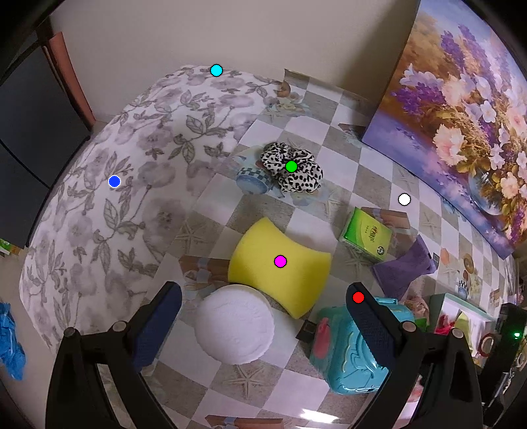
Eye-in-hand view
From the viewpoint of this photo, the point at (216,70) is 37 centimetres away.
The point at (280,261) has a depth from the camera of 20 centimetres.
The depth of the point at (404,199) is 27 centimetres.
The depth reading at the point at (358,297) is 10 centimetres.
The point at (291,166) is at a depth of 24 centimetres.
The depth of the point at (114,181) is 25 centimetres.
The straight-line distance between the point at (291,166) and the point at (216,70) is 36 centimetres.
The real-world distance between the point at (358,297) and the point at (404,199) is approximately 27 centimetres.
